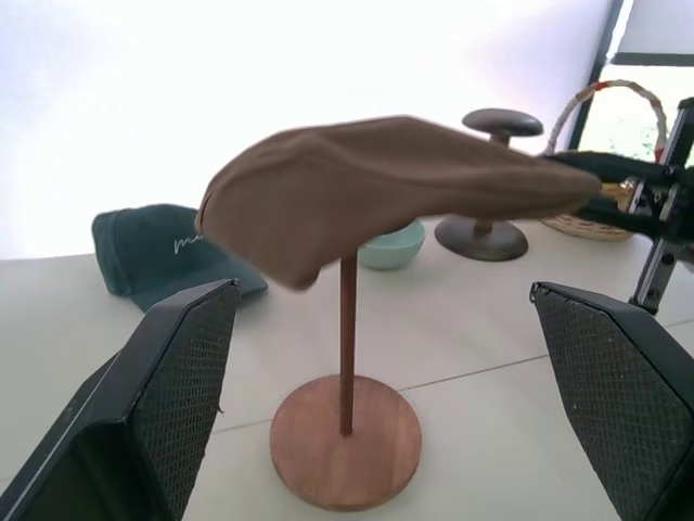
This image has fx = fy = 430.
Query: Is distance camera to the hat stand near column 347, row 435 smaller than 0.8 m? Yes or no?
Result: Yes
Query: Nearer to camera: point column 592, row 303, or point column 95, row 239?
Result: point column 592, row 303
Query: Find the depth of point column 410, row 242. Use meters. Number only.
Result: 0.63
Query: Find the real distance, not the image one, between the hat stand near column 347, row 435 and point column 671, row 246. Use meters. Number only.
Result: 0.29
Query: What distance is point column 671, row 246 from the camera at (meters)? Number only.
Result: 0.22
Query: Between point column 487, row 228 and point column 95, row 239, how far is it (meters)? Number only.
Result: 0.59
Query: Report the depth value at point column 283, row 458. Use meters. Number only.
Result: 0.37
Query: Who's closer to the camera, point column 393, row 428 or point column 487, row 228?
Result: point column 393, row 428
